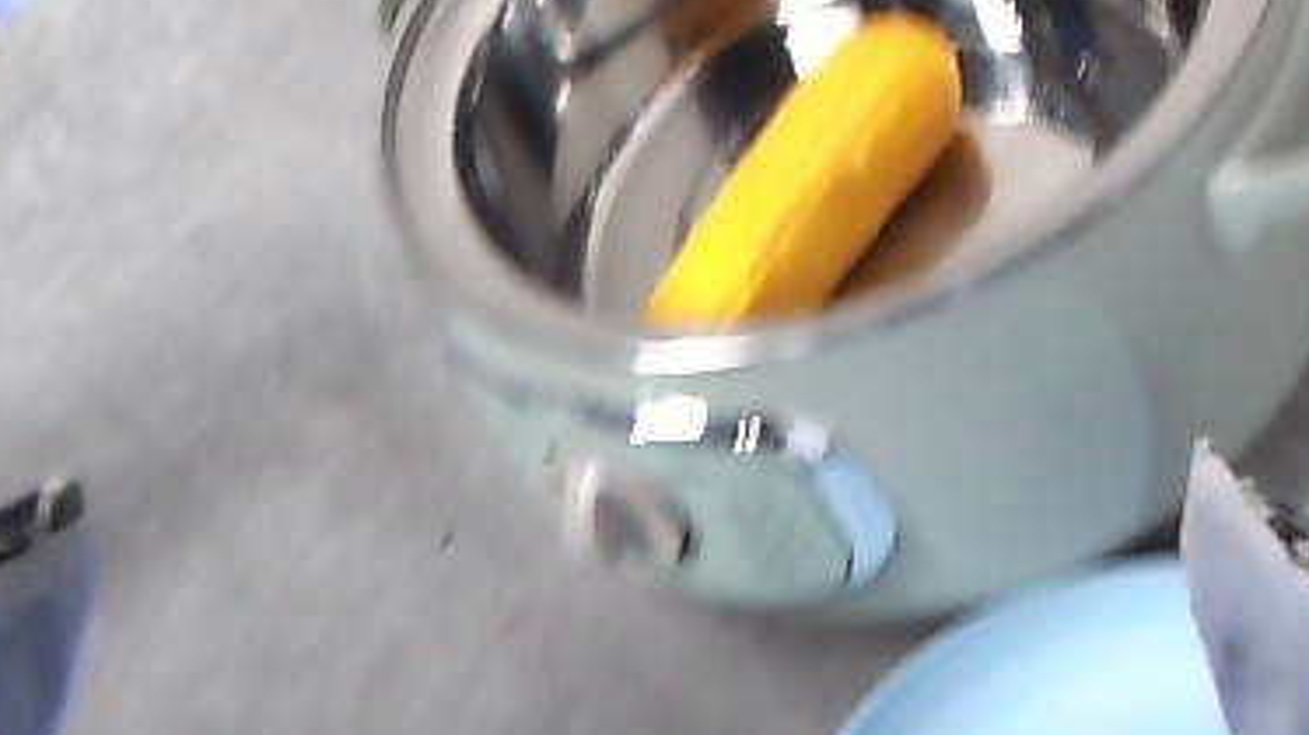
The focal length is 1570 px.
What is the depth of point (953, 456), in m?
0.349
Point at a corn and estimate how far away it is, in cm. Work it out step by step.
Position in the image: (810, 169)
Endpoints: (754, 141), (873, 244)
Span in the image = sqrt((873 - 754)^2 + (244 - 141)^2) = 157 px
Actual span: about 4.4 cm
Distance = focal length * actual span / span in the image = 1570 * 4.4 / 157 = 44.0 cm
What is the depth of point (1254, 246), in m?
0.349
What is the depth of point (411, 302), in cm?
58.0
